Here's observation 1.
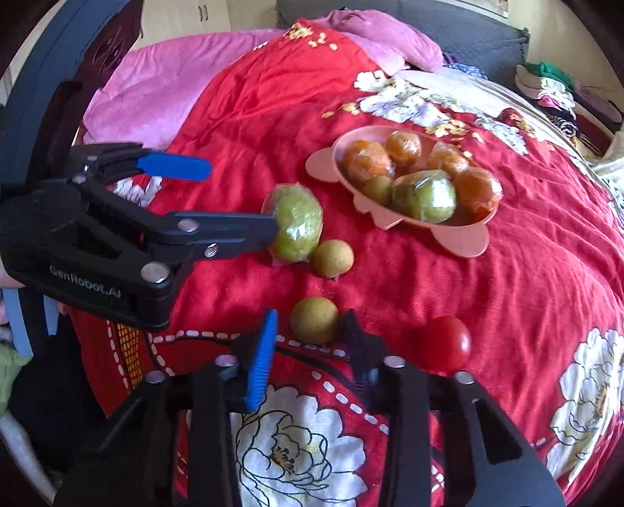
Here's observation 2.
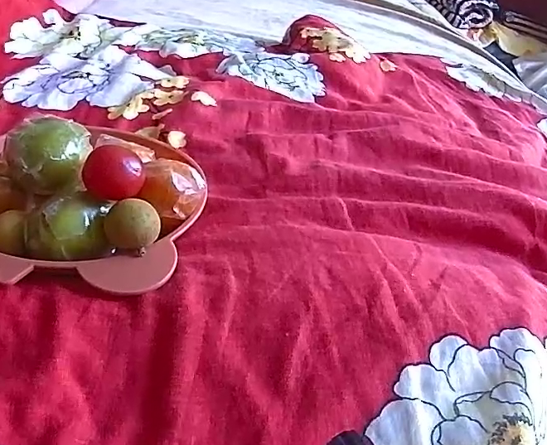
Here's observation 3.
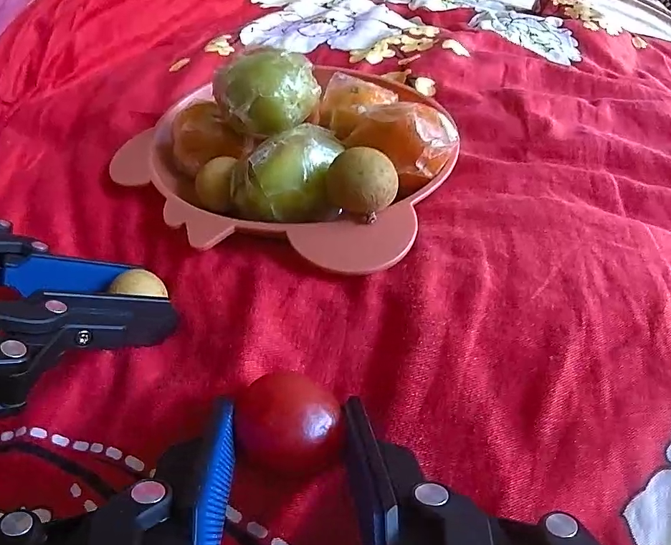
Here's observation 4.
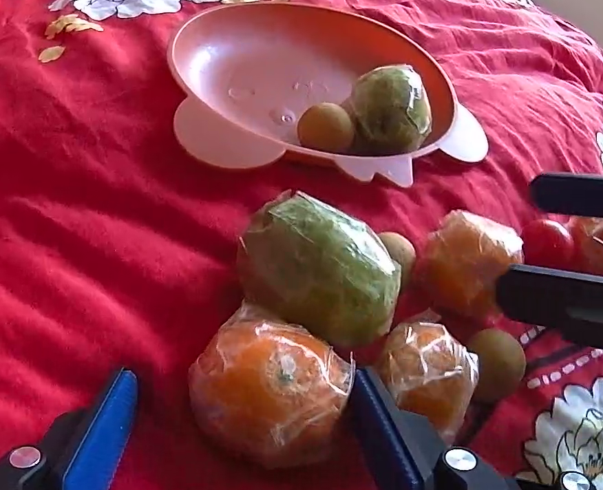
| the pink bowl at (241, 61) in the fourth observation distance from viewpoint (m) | 0.216 |
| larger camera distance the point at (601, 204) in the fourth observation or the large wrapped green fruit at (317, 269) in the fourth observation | point at (601, 204) in the fourth observation |
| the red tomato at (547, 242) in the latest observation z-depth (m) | 0.173 |
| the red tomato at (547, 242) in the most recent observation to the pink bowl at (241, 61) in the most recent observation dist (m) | 0.181 |
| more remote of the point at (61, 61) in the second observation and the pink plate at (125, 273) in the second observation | point at (61, 61) in the second observation |
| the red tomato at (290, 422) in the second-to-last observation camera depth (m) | 0.105 |
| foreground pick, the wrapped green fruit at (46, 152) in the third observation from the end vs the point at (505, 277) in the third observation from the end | wrapped green fruit at (46, 152) in the third observation from the end |
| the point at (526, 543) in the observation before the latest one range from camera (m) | 0.064 |
